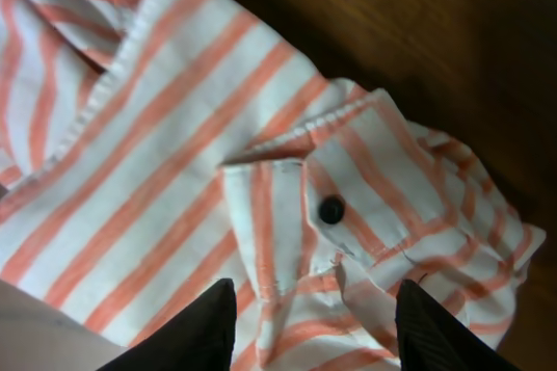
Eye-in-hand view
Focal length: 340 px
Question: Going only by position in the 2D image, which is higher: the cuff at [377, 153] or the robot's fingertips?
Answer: The cuff at [377, 153].

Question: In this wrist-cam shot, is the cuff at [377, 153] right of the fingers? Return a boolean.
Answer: True

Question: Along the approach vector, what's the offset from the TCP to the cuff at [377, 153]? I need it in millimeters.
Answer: About 83 mm.

